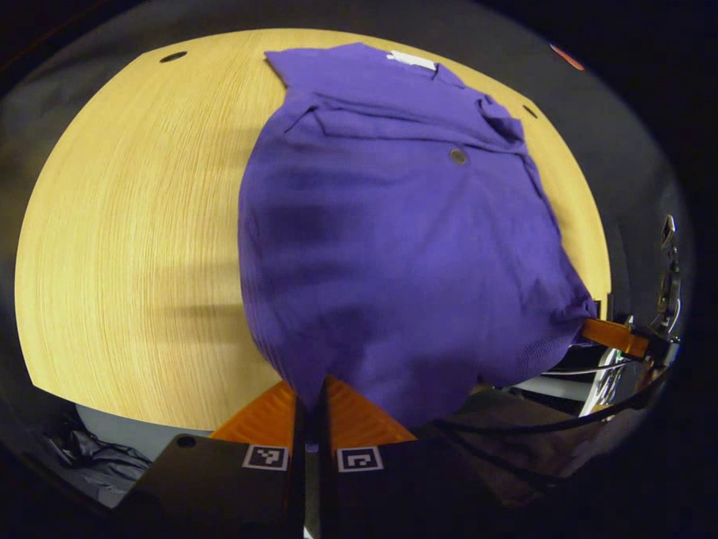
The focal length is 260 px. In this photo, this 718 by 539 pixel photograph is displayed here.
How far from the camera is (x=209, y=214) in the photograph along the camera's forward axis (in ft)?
0.617

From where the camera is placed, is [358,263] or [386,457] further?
[358,263]

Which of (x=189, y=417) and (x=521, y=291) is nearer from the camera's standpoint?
(x=189, y=417)

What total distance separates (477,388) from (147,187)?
0.429 meters

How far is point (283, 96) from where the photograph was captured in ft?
0.745

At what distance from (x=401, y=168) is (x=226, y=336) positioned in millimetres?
242

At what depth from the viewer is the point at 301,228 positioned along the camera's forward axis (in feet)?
0.659

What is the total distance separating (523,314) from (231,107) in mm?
442

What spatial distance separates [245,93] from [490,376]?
0.476 m

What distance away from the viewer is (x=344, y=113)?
0.226 m

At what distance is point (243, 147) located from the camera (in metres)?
0.205

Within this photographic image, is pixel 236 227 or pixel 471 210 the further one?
pixel 471 210

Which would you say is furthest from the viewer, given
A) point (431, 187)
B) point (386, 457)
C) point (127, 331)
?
point (431, 187)

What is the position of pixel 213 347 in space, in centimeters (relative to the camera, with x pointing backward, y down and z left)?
(-17.5, 7.4, 11.8)

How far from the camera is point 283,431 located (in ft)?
0.261

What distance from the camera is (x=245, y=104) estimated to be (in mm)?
213

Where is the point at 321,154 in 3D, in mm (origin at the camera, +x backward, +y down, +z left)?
(-213, -122, 30)

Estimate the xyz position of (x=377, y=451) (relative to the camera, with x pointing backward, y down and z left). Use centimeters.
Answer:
(-6.6, 7.0, -1.1)

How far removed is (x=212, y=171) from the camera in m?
0.193

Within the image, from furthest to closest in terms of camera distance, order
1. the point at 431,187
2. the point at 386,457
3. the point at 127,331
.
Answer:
the point at 431,187 > the point at 127,331 > the point at 386,457

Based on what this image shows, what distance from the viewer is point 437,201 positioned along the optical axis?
0.798 ft

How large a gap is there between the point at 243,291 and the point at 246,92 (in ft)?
0.905

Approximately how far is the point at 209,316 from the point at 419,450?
0.611 feet
